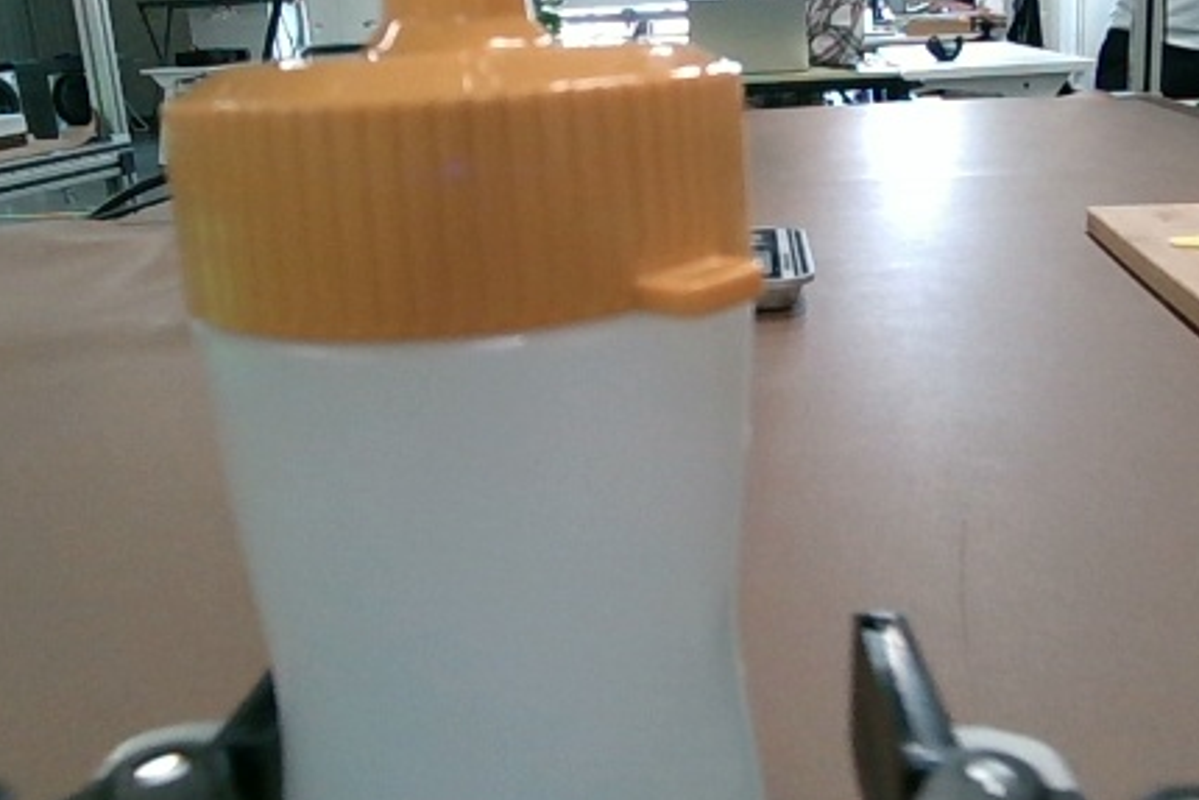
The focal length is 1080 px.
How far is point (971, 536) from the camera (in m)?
0.332
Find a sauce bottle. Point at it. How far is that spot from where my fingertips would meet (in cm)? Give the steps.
Where the fingertips would meet: pixel (619, 654), depth ≈ 16.4 cm
Sauce bottle: pixel (492, 508), depth ≈ 8.3 cm
Forward = object depth − fingertip depth = 8.3 − 16.4 = -8.1 cm
Right of the fingertips ≈ -0.4 cm
Down from the fingertips ≈ -4.1 cm
Straight-line distance = √(forward² + right² + down²) = √((-8.1)² + (-0.4)² + (-4.1)²) = 9.1 cm
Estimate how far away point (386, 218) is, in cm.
7.6
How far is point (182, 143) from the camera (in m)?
0.082
